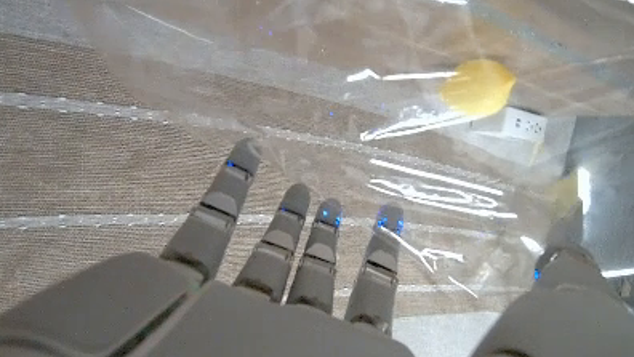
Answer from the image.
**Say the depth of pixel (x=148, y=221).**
40.6 cm

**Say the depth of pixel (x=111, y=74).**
38.4 cm

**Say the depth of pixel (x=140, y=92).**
39.8 cm

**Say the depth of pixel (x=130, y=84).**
39.3 cm

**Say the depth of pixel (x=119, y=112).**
38.8 cm

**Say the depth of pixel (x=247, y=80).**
45.3 cm

